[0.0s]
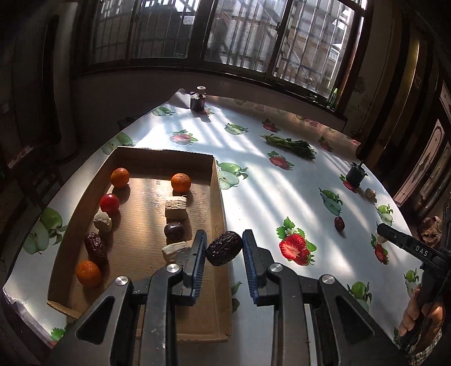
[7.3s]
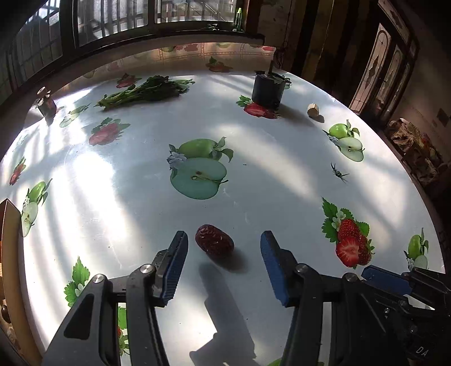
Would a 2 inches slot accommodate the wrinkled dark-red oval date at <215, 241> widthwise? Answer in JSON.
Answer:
{"result": true}
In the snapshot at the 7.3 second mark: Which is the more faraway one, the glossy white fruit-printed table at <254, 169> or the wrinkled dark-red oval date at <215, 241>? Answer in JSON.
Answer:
{"result": "glossy white fruit-printed table"}
